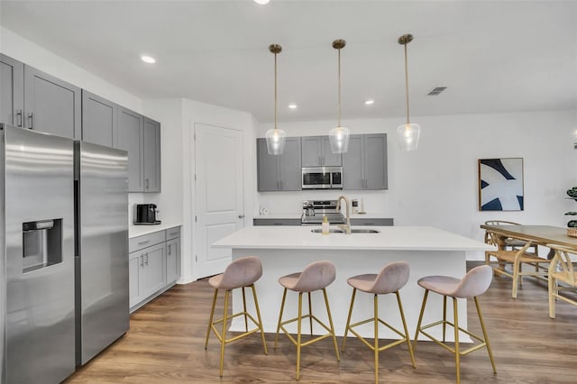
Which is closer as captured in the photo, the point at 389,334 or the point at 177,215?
the point at 389,334

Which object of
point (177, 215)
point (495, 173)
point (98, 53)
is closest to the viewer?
point (98, 53)

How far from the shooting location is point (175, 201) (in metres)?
3.96

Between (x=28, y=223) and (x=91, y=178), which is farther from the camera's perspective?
(x=91, y=178)

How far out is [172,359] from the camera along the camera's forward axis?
7.10 ft

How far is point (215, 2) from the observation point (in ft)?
6.63

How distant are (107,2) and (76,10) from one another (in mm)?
299

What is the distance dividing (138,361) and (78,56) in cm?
287

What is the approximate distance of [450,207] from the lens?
5043 millimetres

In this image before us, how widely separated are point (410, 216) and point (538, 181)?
2218 millimetres

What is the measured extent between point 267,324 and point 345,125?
12.8ft

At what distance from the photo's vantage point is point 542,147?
15.9 feet

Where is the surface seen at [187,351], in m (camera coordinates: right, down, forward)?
(-0.83, 1.30, 2.27)

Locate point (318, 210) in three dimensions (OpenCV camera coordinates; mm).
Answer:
(556, 340, 5133)

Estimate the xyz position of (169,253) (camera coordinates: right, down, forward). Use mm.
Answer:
(-1550, 807, 3646)

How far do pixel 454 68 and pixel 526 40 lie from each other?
65cm

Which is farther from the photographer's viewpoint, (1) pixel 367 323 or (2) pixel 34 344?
(1) pixel 367 323

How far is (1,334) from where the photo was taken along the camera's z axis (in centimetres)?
155

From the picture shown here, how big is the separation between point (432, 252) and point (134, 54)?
3.32m

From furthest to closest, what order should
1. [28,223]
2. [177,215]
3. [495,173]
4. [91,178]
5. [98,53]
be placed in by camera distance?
1. [495,173]
2. [177,215]
3. [98,53]
4. [91,178]
5. [28,223]

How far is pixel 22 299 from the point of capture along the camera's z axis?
164 cm

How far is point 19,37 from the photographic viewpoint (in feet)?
7.88

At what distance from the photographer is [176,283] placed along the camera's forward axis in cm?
391
